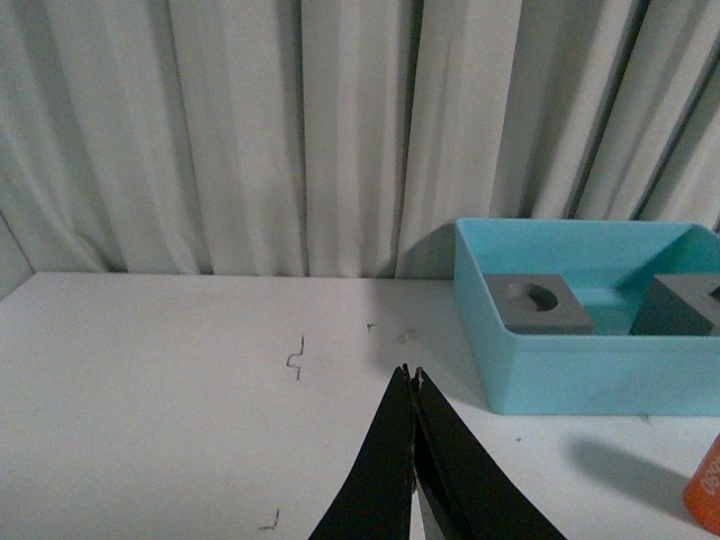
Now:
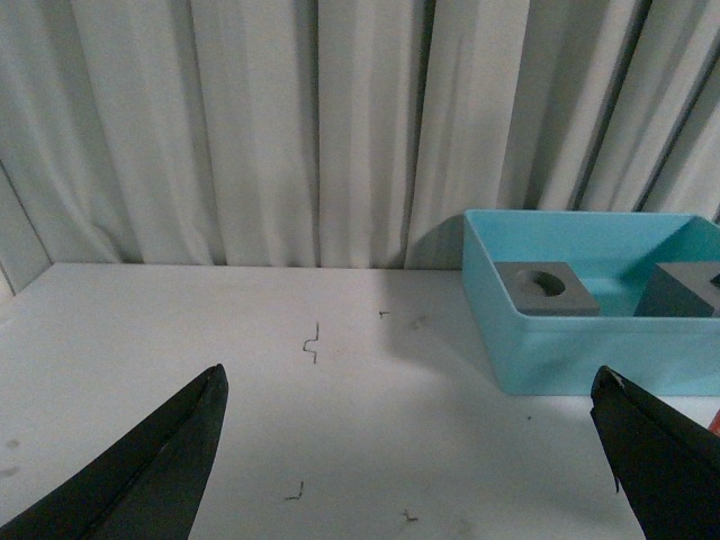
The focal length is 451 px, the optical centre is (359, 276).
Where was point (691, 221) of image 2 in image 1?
[690, 230]
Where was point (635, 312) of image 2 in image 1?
[631, 326]
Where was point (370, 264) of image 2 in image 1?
[360, 274]
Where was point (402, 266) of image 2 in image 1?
[392, 275]
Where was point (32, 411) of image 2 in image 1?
[1, 431]
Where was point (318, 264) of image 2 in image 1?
[307, 274]
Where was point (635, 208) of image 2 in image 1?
[633, 214]
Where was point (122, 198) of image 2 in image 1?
[103, 206]
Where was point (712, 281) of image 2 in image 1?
[711, 295]
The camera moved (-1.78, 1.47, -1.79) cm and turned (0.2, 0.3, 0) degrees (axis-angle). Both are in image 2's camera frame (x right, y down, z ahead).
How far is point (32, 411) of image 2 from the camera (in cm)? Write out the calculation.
Match in image 1: (1, 431)
Lens distortion: small
Without the rotation = (1, 431) rotated by (-0.2, -0.3, 0) degrees = (-3, 433)
Parallax in x = -3 - 32 = -35 px
Pixels from centre = -3 - 359 = -362 px
Depth = (focal length · move right - pixels from centre · move ahead) / parallax = (451 · (-1.78) - (-362) · (-1.79)) / (-35) = (-802.78 - 647.98) / (-35) = -1450.76 / (-35) = 41.5 cm
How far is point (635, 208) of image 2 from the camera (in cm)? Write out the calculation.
Match in image 1: (633, 214)
Lens distortion: small
Without the rotation = (633, 214) rotated by (-0.2, -0.3, 0) degrees = (630, 216)
Parallax in y = 216 - 208 = 8 px, too small to triangulate
Depth ≈ 60.6 cm
